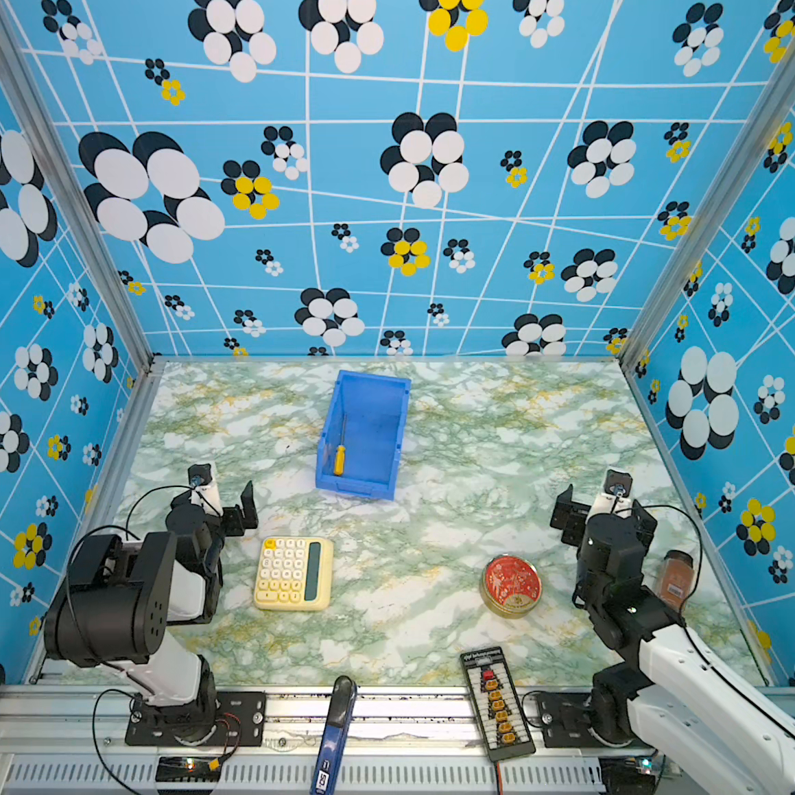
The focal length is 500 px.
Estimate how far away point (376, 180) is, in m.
0.931
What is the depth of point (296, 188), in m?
0.942
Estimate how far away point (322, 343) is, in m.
1.242
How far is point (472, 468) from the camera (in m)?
1.031
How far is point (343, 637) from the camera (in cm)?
82.9
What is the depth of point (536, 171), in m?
0.924
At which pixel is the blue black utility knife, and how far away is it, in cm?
(346, 689), 73.2 cm
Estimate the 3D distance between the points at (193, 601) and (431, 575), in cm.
41.7
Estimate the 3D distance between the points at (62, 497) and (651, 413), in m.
1.268
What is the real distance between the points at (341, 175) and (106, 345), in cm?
62.6
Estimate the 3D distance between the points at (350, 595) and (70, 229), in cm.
85.3
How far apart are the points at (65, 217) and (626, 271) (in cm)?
112.2
